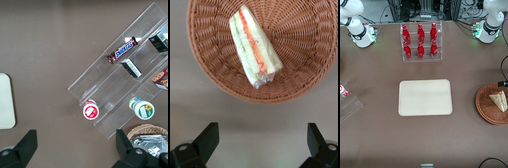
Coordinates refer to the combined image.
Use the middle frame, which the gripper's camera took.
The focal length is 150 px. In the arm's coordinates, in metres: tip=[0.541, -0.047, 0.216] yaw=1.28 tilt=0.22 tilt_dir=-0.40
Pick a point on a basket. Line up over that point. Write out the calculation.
Basket: pixel (313, 39)
Spot straight below the gripper: (272, 63)
Gap right in the picture ≈ 0.092 m
Gap up in the picture ≈ 0.059 m
Picture right, in the arm's axes = (cos(yaw), sin(yaw)) = (cos(1.28), sin(1.28)) = (0.287, 0.958)
Picture up, in the arm's axes = (-sin(yaw), cos(yaw)) = (-0.958, 0.287)
Move = gap right * picture right + gap up * picture up = 0.092 * (0.287, 0.958) + 0.059 * (-0.958, 0.287) = (-0.030, 0.105) m
New position = tip + move = (0.541, -0.047) + (-0.030, 0.105) = (0.511, 0.058) m
Length of the move = sqrt((-0.030)^2 + 0.105^2) = 0.109 m
Lined up before moving (within 0.02 m)? 0.109 >= 0.02, so no
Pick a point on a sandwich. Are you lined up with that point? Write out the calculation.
Sandwich: pixel (254, 52)
Spot straight below the gripper: (272, 63)
Gap right in the picture ≈ -0.024 m
Gap up in the picture ≈ 0.052 m
Picture right, in the arm's axes = (cos(yaw), sin(yaw)) = (cos(1.28), sin(1.28)) = (0.287, 0.958)
Picture up, in the arm's axes = (-sin(yaw), cos(yaw)) = (-0.958, 0.287)
Move = gap right * picture right + gap up * picture up = -0.024 * (0.287, 0.958) + 0.052 * (-0.958, 0.287) = (-0.057, -0.008) m
New position = tip + move = (0.541, -0.047) + (-0.057, -0.008) = (0.484, -0.055) m
Length of the move = sqrt((-0.057)^2 + (-0.008)^2) = 0.058 m
Lined up (within 0.02 m)? 0.058 >= 0.02, so no
